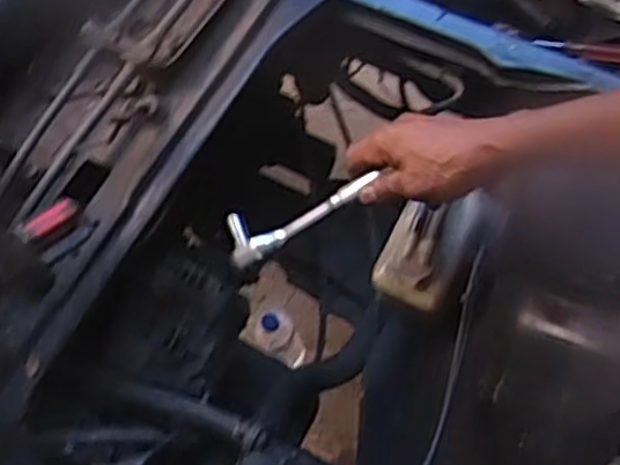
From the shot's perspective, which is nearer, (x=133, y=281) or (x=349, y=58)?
(x=133, y=281)

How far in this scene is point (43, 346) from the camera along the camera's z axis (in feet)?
2.095

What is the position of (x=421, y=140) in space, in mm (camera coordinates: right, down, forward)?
(85, -70, 572)

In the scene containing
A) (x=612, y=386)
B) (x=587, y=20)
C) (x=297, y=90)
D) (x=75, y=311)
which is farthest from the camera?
(x=297, y=90)

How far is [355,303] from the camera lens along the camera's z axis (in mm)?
940

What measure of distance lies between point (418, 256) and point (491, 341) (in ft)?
0.327

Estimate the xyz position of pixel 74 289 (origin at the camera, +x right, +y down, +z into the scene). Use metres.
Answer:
(-0.189, 0.044, 0.647)

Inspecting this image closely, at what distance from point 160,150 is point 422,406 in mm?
355

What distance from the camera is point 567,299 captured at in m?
0.626

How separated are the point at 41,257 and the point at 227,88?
0.286 m

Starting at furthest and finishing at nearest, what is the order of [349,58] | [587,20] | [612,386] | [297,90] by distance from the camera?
1. [297,90]
2. [349,58]
3. [587,20]
4. [612,386]

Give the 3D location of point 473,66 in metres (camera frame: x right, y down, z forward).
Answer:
(0.152, -0.154, 0.686)

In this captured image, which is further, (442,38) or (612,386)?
(442,38)

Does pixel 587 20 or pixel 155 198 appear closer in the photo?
pixel 155 198

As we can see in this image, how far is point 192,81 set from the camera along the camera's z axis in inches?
27.83

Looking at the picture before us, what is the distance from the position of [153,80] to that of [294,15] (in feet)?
0.476

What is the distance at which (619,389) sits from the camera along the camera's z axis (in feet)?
1.896

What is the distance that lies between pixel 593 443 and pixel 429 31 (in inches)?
14.97

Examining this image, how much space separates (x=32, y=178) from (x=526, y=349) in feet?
1.460

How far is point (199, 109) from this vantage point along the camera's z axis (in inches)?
27.46

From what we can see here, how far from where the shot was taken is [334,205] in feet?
2.100

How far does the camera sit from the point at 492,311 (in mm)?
676

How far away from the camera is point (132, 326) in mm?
715
